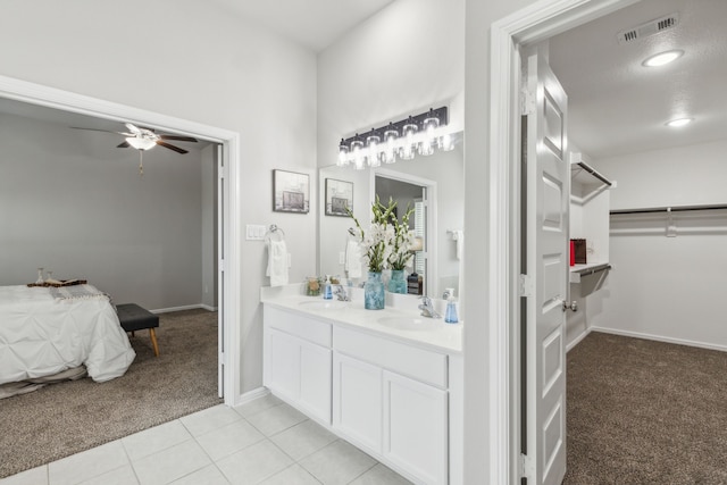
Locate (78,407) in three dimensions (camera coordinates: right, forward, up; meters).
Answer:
(-2.21, 2.59, -1.28)

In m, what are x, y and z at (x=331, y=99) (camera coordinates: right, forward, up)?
(-0.29, 3.01, 1.29)

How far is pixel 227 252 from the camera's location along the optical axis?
260 cm

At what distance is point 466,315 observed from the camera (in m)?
1.41

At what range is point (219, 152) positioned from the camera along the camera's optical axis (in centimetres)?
268

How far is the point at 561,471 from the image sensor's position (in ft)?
5.78

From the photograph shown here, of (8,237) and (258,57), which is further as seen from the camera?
(8,237)

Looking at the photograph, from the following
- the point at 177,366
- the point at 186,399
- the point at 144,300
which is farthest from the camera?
the point at 144,300

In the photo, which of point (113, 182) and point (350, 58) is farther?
point (113, 182)

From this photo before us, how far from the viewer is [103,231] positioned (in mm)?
5113

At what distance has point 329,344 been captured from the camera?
2.12 metres

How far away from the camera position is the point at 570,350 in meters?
4.07

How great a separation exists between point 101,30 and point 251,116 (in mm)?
991

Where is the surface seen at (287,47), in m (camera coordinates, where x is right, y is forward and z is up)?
(-0.66, 2.92, 1.71)

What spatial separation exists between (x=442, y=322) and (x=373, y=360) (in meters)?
0.52

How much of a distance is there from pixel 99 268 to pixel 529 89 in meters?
6.06

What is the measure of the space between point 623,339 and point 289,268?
464cm

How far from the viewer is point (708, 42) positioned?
6.98 ft

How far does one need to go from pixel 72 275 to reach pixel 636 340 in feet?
26.1

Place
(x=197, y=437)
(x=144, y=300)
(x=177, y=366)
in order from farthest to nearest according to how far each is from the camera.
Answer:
(x=144, y=300), (x=177, y=366), (x=197, y=437)

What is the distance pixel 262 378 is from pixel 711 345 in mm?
5332

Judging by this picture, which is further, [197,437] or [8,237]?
[8,237]

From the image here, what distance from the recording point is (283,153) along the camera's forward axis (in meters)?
2.89
